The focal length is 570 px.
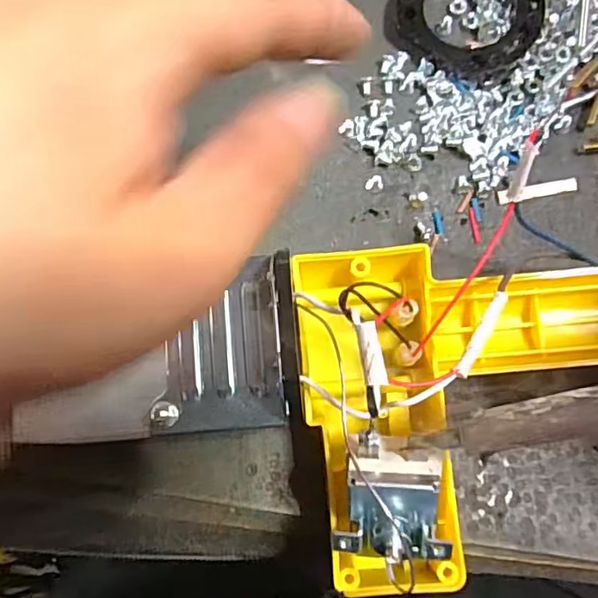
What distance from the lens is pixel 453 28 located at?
250 millimetres

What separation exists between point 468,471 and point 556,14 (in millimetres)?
189

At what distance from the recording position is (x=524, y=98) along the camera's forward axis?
0.794 feet

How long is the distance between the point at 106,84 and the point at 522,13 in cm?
20.3

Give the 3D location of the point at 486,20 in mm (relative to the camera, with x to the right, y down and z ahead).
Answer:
(78, -116, 248)

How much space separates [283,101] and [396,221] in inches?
4.30

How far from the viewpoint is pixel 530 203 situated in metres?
0.233

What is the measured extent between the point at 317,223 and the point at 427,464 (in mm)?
104

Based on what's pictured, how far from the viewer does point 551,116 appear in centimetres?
23.8

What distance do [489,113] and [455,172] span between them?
0.029 m

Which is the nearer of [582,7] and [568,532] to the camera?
[568,532]

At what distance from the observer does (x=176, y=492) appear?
0.206m

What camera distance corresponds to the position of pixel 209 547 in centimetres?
21.7

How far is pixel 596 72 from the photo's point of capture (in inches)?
9.49

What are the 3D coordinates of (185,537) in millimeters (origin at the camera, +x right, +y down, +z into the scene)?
(-45, 94, 215)

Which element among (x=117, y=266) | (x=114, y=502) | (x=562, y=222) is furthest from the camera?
(x=562, y=222)

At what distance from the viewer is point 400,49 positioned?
0.243 meters

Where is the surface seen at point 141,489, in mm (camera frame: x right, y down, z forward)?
(-58, 71, 204)

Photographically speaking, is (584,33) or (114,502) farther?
(584,33)

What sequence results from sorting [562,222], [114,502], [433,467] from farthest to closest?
[562,222] → [114,502] → [433,467]

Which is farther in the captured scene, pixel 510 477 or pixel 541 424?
pixel 510 477

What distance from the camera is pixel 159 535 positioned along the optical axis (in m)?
0.215

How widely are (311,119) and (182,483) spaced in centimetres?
14.0
